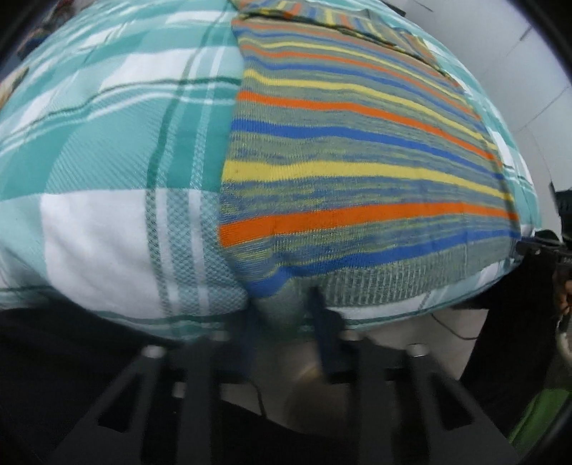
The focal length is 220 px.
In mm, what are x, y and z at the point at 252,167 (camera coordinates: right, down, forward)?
(-14, -32, 99)

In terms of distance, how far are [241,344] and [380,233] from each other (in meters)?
0.087

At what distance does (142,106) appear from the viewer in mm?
98

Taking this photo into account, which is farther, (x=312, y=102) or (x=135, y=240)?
(x=312, y=102)

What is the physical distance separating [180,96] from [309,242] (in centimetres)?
11.7

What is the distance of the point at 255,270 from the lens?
94 mm

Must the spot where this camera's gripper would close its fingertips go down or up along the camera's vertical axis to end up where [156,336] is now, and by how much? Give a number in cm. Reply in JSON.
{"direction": "down", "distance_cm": 2.3}

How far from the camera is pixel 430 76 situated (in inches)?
8.07

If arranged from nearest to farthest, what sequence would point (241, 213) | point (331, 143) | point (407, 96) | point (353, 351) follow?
point (353, 351) → point (241, 213) → point (331, 143) → point (407, 96)

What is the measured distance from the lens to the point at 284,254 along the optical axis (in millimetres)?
100

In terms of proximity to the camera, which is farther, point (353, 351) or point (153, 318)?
point (153, 318)

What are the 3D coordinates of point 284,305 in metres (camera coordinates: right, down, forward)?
(0.000, 0.034, 0.104)

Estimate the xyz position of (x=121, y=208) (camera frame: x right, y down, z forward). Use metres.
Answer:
(-0.074, -0.013, 0.080)

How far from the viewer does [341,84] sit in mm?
134

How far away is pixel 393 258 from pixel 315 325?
2.27 inches

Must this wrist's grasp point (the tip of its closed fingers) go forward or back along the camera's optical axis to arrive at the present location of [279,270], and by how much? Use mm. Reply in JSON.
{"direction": "back", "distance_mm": 31}

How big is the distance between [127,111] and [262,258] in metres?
0.124

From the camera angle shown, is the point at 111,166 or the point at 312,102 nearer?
the point at 111,166

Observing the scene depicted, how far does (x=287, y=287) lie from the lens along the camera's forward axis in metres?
0.103

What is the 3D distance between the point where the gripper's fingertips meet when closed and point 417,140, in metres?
0.152

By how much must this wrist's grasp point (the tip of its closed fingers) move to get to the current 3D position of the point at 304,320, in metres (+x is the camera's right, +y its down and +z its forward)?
(0.012, 0.011, -0.018)

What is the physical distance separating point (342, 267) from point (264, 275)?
40 millimetres

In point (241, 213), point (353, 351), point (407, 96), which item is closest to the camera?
point (353, 351)

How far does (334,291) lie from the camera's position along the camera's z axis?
10.8cm

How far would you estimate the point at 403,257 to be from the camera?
0.111 m

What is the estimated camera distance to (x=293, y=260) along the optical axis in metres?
0.102

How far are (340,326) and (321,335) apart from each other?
0.010 meters
